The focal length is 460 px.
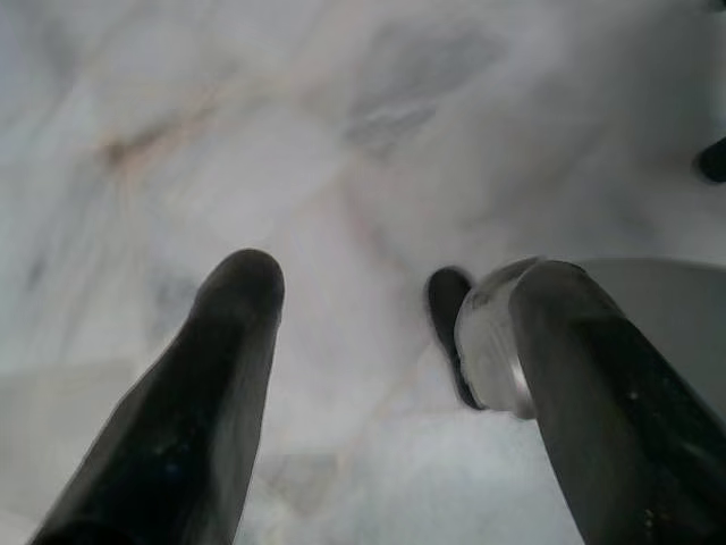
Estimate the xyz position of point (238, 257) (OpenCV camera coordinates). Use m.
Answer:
(-0.032, -0.004, 0.112)

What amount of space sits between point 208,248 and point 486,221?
374mm

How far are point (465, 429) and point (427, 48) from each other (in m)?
0.503

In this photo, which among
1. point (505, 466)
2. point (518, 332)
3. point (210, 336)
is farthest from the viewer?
point (505, 466)

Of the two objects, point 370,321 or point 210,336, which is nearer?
point 210,336

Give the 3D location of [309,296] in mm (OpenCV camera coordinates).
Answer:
(-77, 30, 607)

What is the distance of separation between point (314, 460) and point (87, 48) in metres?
0.752

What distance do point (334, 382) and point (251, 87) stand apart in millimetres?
420

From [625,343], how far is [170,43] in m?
0.800

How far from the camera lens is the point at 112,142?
2.179 ft

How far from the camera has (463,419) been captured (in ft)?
1.906

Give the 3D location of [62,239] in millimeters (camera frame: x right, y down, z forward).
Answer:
(-436, -51, 645)

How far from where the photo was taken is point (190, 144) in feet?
2.104

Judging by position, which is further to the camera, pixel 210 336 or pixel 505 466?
pixel 505 466

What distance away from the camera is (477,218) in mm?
593

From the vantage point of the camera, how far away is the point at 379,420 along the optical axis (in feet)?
1.935

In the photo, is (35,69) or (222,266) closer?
(222,266)

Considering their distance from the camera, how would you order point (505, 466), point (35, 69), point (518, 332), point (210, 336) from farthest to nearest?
point (35, 69) → point (505, 466) → point (518, 332) → point (210, 336)

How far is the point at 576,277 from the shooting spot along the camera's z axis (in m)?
0.091

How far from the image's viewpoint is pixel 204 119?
64.3 centimetres

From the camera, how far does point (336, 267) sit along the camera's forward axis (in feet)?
1.988

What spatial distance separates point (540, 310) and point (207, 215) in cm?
60.1

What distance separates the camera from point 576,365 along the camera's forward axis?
7.3cm
